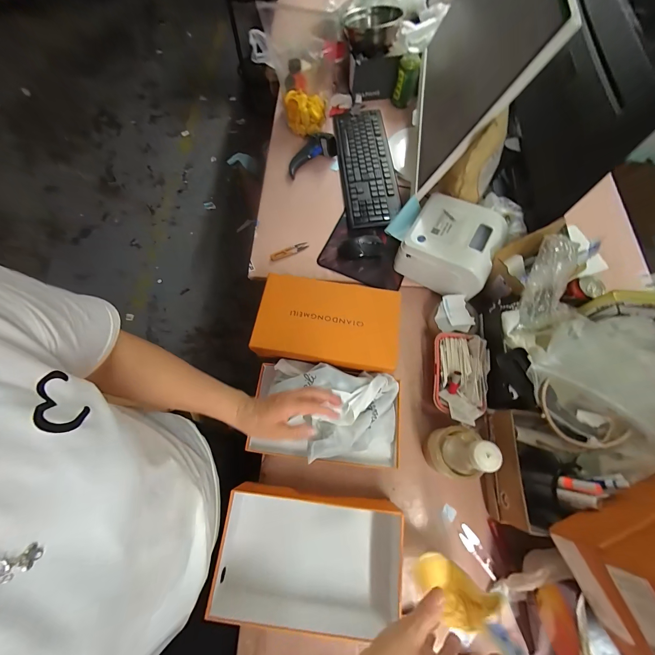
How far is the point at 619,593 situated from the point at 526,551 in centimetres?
19.2

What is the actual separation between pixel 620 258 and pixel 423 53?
2.644 ft

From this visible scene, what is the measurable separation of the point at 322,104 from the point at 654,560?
103.5 cm

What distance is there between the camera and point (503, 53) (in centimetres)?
76.6

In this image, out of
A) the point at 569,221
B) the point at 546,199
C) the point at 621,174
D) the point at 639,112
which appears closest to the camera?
the point at 639,112

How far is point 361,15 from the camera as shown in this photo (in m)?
0.882

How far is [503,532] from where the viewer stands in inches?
19.85

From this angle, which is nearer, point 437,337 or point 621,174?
point 437,337

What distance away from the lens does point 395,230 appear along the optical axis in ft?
2.136

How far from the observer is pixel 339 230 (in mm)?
749

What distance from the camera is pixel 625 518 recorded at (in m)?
0.355

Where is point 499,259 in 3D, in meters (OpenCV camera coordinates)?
(0.353, -0.141, 0.583)

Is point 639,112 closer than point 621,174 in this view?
Yes

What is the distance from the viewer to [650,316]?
499mm

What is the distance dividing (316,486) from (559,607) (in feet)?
1.280

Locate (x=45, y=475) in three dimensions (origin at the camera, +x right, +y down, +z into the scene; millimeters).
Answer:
(-190, 100, 191)

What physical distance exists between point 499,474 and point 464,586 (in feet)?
0.602

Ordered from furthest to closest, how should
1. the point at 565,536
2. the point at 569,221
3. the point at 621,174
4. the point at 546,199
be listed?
the point at 621,174 → the point at 569,221 → the point at 546,199 → the point at 565,536

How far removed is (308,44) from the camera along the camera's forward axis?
33.16 inches

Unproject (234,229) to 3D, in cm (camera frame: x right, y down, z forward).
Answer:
(-46.6, -49.3, 142.2)

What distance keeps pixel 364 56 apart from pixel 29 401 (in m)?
1.126

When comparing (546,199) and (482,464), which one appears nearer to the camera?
(482,464)

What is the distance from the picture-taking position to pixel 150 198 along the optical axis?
1597 mm
